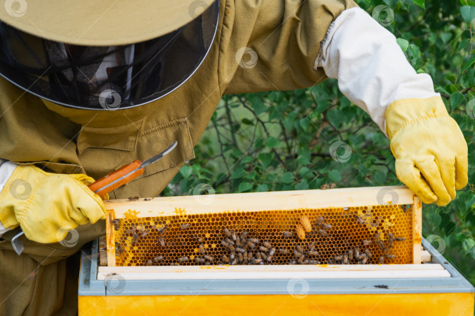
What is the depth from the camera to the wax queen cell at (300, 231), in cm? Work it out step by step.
Edge pixels: (298, 224), (303, 239)
Real size parallel to the image plane ≈ 2.4 cm
Apparent size = √((303 − 298)² + (239 − 224)²) = 16 px
Focal length ≈ 1670 px
Depth = focal length × real size / apparent size = 1670 × 2.4 / 16 = 250.5 cm
